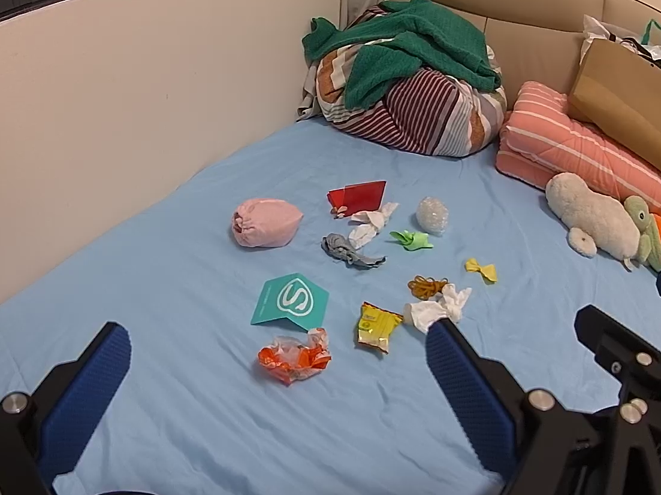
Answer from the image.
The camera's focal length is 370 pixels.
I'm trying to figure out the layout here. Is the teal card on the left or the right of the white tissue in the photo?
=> left
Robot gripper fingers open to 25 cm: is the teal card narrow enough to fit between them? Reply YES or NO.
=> YES
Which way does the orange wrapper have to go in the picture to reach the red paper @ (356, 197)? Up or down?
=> up
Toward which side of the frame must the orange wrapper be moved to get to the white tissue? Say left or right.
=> right
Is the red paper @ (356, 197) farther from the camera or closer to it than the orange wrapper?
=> farther
